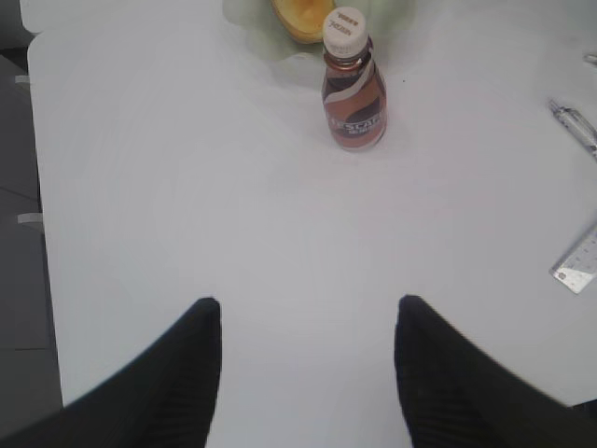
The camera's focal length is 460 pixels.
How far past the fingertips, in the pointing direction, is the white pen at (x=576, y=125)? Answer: Around 33.3 cm
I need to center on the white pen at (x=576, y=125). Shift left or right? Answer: Right
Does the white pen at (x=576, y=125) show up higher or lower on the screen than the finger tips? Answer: Higher
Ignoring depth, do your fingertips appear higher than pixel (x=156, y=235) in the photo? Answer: No
